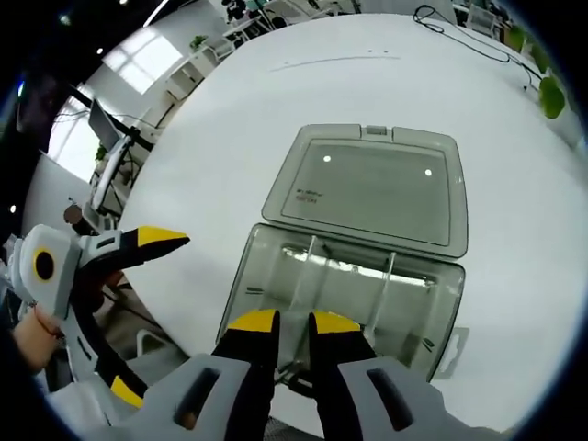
closest to lens, the point at (193, 238) or the point at (221, 309): the point at (221, 309)
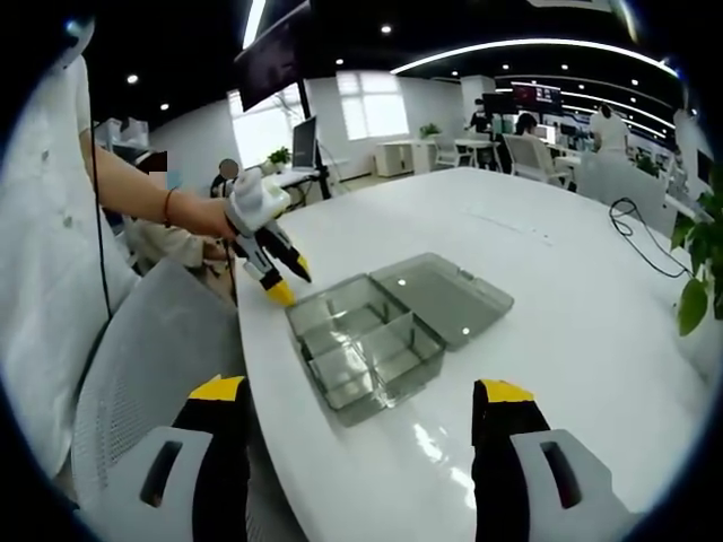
closest to lens, the point at (436, 274) or the point at (418, 89): the point at (436, 274)
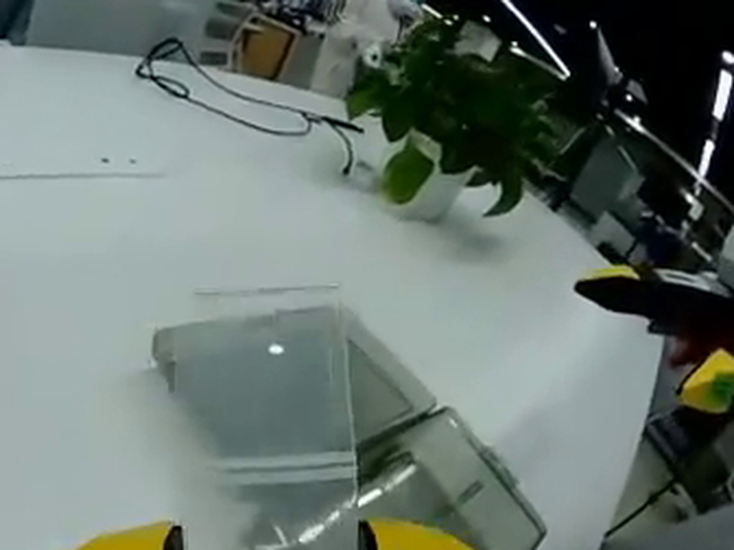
closest to lens, the point at (518, 1) or the point at (300, 97): the point at (300, 97)
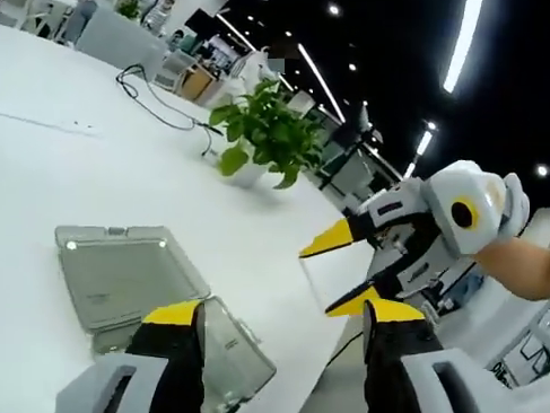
closest to lens, the point at (441, 137) or the point at (212, 82): the point at (441, 137)
